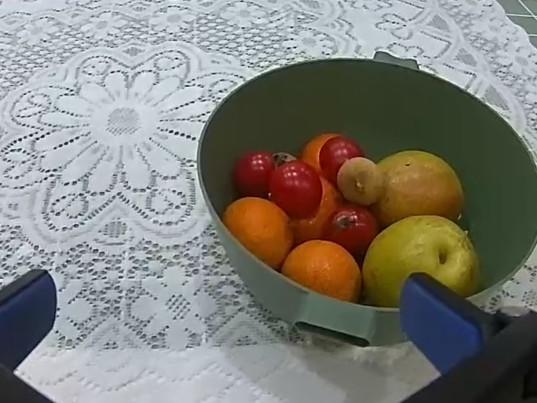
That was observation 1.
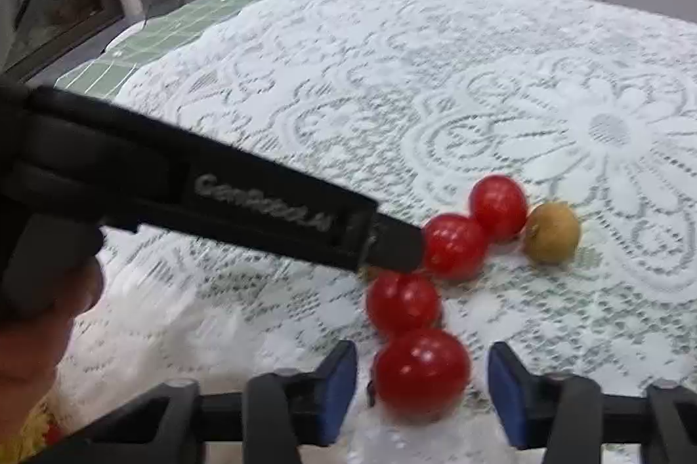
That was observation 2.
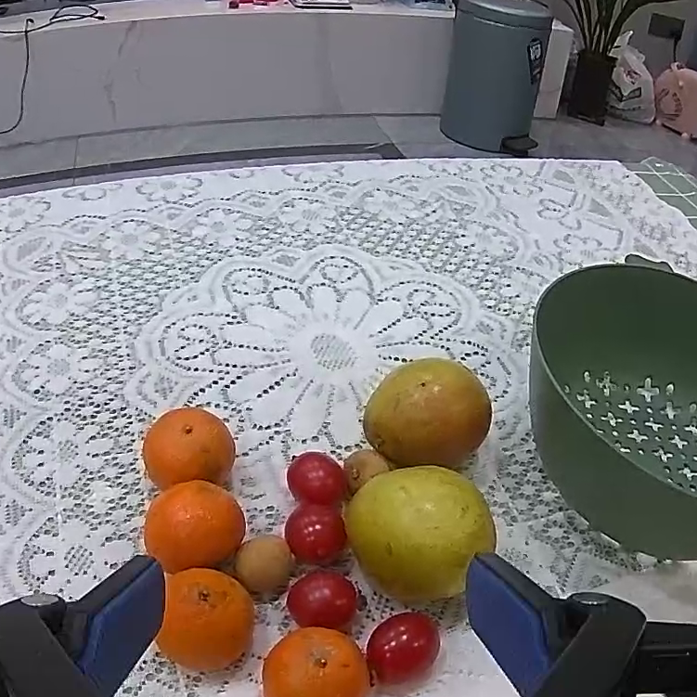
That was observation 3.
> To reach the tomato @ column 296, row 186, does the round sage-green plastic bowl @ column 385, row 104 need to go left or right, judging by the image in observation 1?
left
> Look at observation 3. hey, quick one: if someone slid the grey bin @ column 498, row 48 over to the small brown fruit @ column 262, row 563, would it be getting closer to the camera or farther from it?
closer
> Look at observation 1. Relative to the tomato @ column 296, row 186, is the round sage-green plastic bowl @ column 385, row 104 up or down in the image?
up
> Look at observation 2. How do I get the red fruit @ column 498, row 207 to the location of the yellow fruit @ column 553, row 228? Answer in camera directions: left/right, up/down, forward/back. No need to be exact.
2 cm right, then 1 cm down, then 1 cm back
